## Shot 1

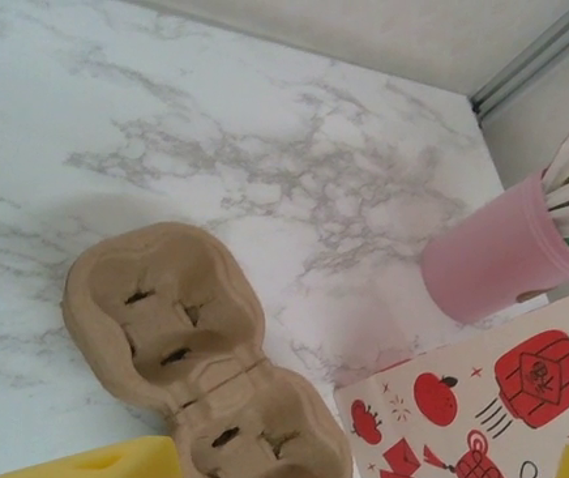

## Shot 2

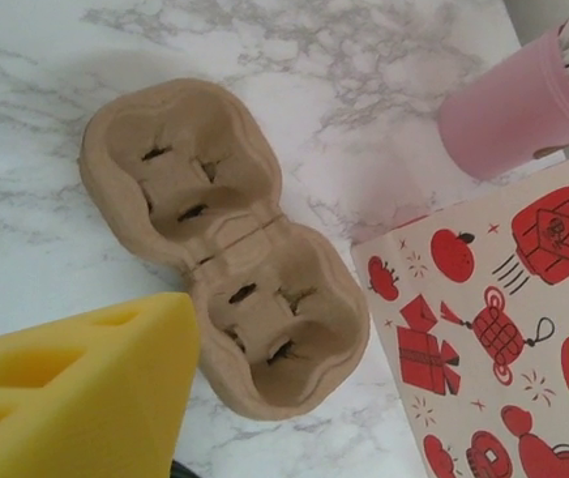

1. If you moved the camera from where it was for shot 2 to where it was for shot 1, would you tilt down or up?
up
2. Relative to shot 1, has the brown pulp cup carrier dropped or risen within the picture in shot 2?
risen
